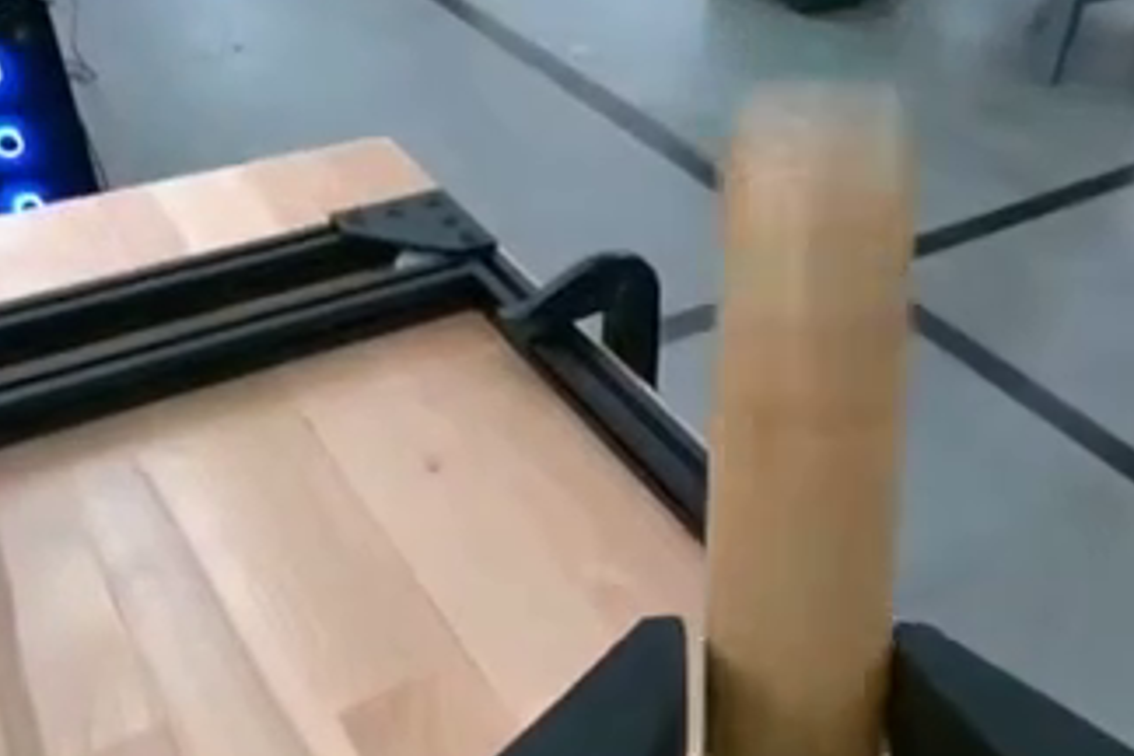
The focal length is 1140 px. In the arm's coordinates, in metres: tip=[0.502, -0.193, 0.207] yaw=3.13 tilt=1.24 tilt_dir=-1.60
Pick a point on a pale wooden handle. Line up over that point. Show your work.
Pale wooden handle: at (803, 523)
Where the gripper would land: (801, 675)
Error right in the image ≈ -0.002 m
Error up in the image ≈ 0.000 m
Image right, in the arm's axes = (cos(yaw), sin(yaw)) = (cos(3.13), sin(3.13)) = (-1.000, 0.012)
Image up, in the arm's axes = (-sin(yaw), cos(yaw)) = (-0.012, -1.000)
Move = error right * image right + error up * image up = -0.002 * (-1.000, 0.012) + 0.000 * (-0.012, -1.000) = (0.002, 0.000) m
Target = tip + move = (0.502, -0.193) + (0.002, 0.000) = (0.504, -0.193) m
Distance to move = sqrt(0.002^2 + 0.000^2) = 0.002 m
Lined up already (within 0.02 m)? 0.002 < 0.02, so yes
